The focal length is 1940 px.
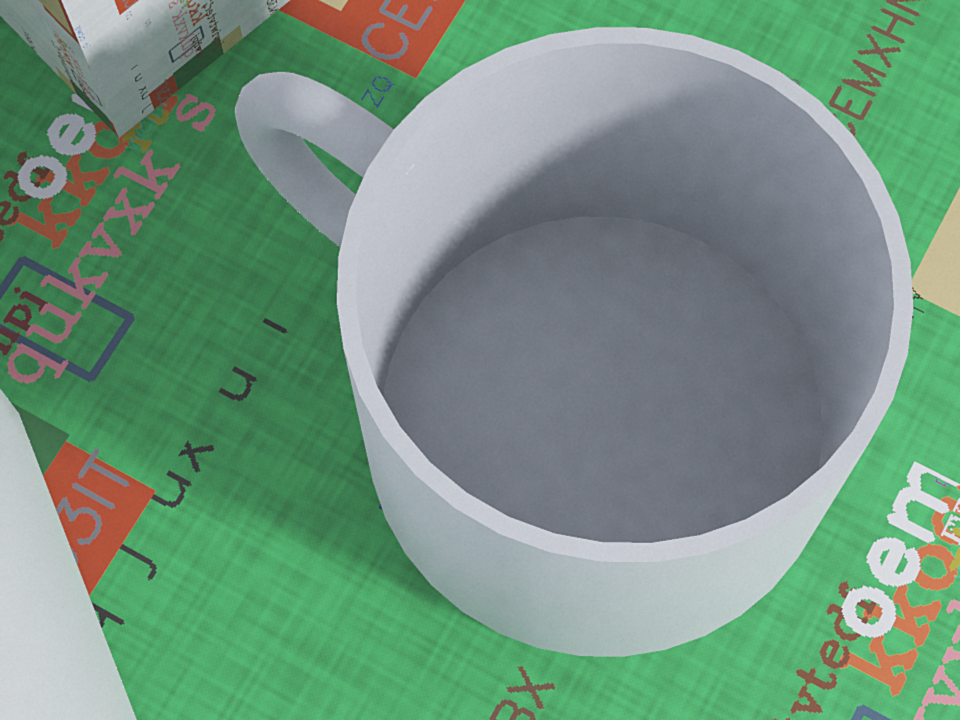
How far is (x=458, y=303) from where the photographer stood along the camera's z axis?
38.4cm

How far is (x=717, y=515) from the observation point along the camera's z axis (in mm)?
369

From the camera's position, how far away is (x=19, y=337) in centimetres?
38.7

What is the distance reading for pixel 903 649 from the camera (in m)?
0.365

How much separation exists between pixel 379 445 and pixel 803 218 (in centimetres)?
9.0

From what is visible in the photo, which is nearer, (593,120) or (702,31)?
(593,120)

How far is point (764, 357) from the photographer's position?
1.246ft

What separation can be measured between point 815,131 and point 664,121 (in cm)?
3.6

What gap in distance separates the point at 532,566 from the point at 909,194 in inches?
5.38

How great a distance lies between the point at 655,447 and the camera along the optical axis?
1.227 feet

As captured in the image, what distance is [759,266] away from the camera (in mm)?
379

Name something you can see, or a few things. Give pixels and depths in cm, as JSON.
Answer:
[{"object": "mug", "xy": [602, 323], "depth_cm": 38.2}]

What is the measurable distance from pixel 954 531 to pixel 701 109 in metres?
0.099

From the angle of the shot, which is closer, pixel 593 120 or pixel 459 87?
pixel 459 87

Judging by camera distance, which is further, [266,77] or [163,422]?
[163,422]

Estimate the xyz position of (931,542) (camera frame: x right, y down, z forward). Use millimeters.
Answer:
(86, 35, 371)

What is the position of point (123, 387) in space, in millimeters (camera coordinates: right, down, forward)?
(-70, 5, 383)

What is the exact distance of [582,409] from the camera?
0.377 meters
